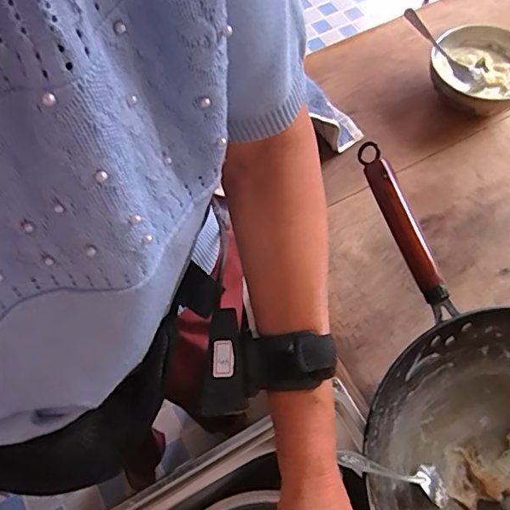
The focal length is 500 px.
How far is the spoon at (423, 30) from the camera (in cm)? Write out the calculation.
Edge pixels: (404, 12), (473, 84)
True size across the view ~ 14.5 cm
Apparent size = sqrt((473 - 404)**2 + (84 - 12)**2) = 100 px
Distance from the camera = focal length * true size / apparent size = 500 * 14.5 / 100 = 72.5 cm
